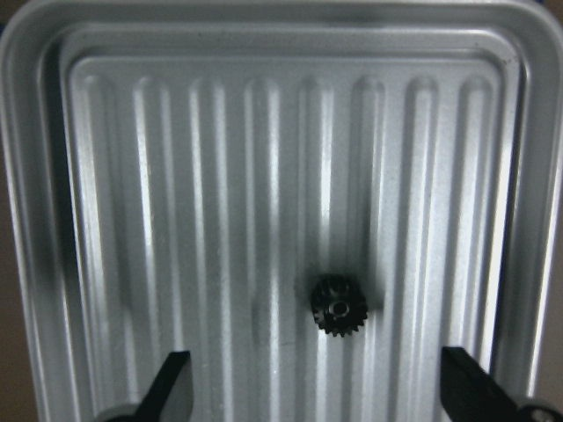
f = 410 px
In this picture, how far from the camera is the small black toothed bearing gear in inches? Answer in JSON.
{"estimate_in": 6.2}
In the gripper frame, how far must I translate up or down so I'm aligned with the small black toothed bearing gear in inches? Answer in JSON. Positive means up.
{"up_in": 0.8}
how much do we shift the wrist sideways to center the fingers on the small black toothed bearing gear
(Unit: inches) Answer in JSON. Count right as positive.
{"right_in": 0.4}
